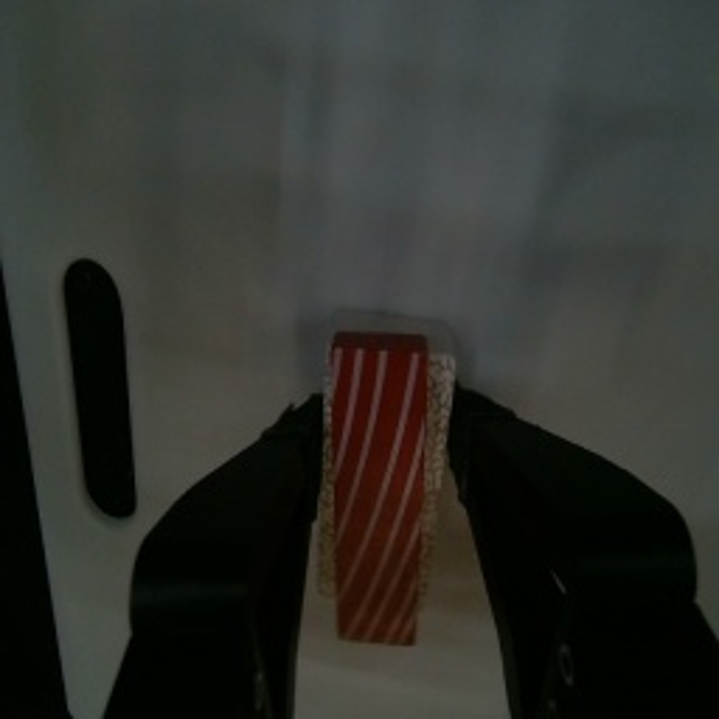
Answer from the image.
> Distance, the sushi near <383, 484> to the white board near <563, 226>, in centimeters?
7.8 centimeters
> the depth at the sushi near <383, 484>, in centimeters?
12.5 centimeters
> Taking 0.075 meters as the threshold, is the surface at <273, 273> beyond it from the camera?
Yep
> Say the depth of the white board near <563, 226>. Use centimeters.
13.1 centimeters
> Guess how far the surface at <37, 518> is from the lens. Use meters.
0.201 meters
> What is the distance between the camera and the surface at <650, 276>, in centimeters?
13.0 centimeters
